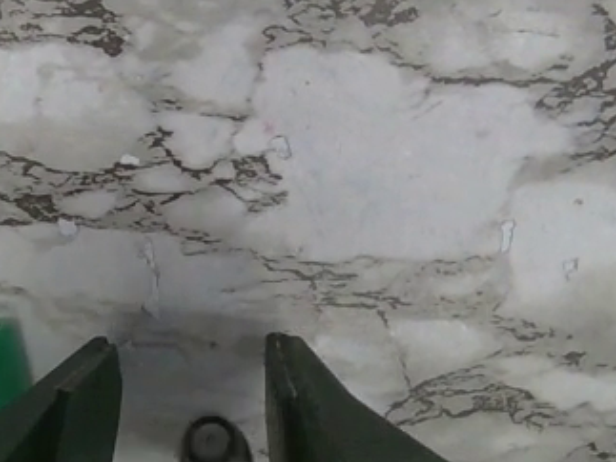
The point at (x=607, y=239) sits 0.17 m from the camera.
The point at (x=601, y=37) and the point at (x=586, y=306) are 0.06 m apart.
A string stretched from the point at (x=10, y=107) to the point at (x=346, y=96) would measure 0.06 m.
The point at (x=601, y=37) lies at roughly 0.16 m from the camera.
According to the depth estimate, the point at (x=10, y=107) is 0.13 m from the camera.
